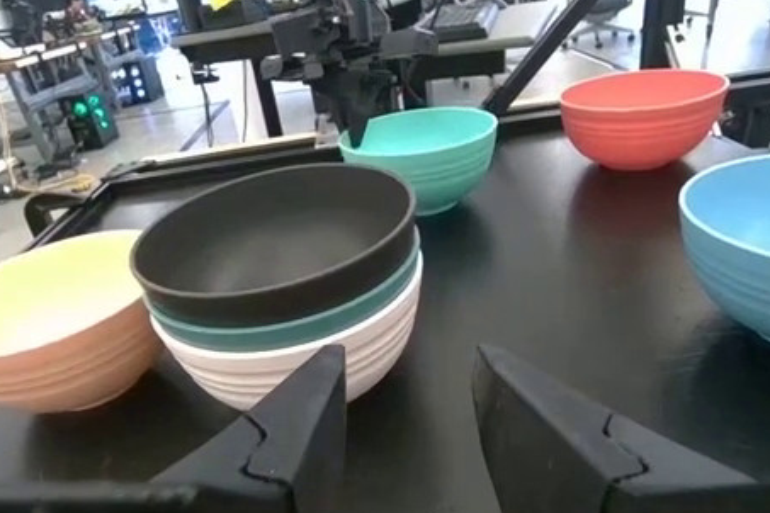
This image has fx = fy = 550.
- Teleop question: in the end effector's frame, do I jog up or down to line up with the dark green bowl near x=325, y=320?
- down
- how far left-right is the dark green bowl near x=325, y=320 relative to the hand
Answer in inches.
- left by 1.0 in
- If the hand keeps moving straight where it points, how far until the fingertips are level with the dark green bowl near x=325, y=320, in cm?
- about 12.6 cm
